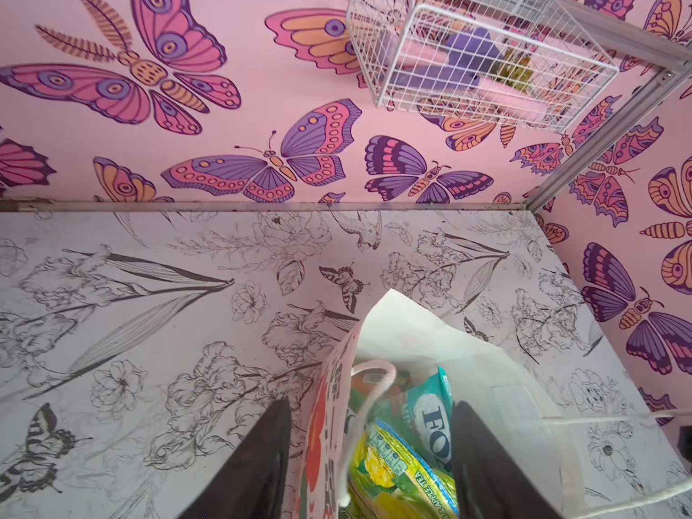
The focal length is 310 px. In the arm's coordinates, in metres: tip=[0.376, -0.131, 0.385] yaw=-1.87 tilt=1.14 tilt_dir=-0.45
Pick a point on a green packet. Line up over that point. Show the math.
Green packet: pixel (406, 492)
Going straight down, the gripper lands at: (268, 478)
Offset right in the picture ≈ 0.096 m
Offset up in the picture ≈ -0.015 m
Picture right, in the arm's axes = (cos(yaw), sin(yaw)) = (cos(-1.87), sin(-1.87)) = (-0.295, -0.956)
Picture up, in the arm's axes = (-sin(yaw), cos(yaw)) = (0.956, -0.295)
Move = offset right × picture right + offset up × picture up = 0.096 × (-0.295, -0.956) + (-0.015) × (0.956, -0.295) = (-0.043, -0.087) m
Goal = tip + move = (0.376, -0.131) + (-0.043, -0.087) = (0.333, -0.218) m
Length of the move = √((-0.043)² + (-0.087)²) = 0.097 m
Lined up already (within 0.02 m)? 0.097 ≥ 0.02, so no
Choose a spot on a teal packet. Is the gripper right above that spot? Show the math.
Teal packet: pixel (430, 401)
Going straight down, the gripper lands at: (268, 478)
Offset right in the picture ≈ 0.115 m
Offset up in the picture ≈ 0.045 m
Picture right, in the arm's axes = (cos(yaw), sin(yaw)) = (cos(-1.87), sin(-1.87)) = (-0.295, -0.956)
Picture up, in the arm's axes = (-sin(yaw), cos(yaw)) = (0.956, -0.295)
Move = offset right × picture right + offset up × picture up = 0.115 × (-0.295, -0.956) + 0.045 × (0.956, -0.295) = (0.009, -0.123) m
Goal = tip + move = (0.376, -0.131) + (0.009, -0.123) = (0.385, -0.254) m
Length of the move = √(0.009² + (-0.123)²) = 0.123 m
Lined up (within 0.02 m)? 0.123 ≥ 0.02, so no
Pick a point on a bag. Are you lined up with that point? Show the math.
Bag: pixel (427, 343)
Going straight down, the gripper lands at: (268, 478)
Offset right in the picture ≈ 0.107 m
Offset up in the picture ≈ 0.085 m
Picture right, in the arm's axes = (cos(yaw), sin(yaw)) = (cos(-1.87), sin(-1.87)) = (-0.295, -0.956)
Picture up, in the arm's axes = (-sin(yaw), cos(yaw)) = (0.956, -0.295)
Move = offset right × picture right + offset up × picture up = 0.107 × (-0.295, -0.956) + 0.085 × (0.956, -0.295) = (0.050, -0.127) m
Goal = tip + move = (0.376, -0.131) + (0.050, -0.127) = (0.426, -0.258) m
Length of the move = √(0.050² + (-0.127)²) = 0.136 m
Lined up (within 0.02 m)? 0.136 ≥ 0.02, so no
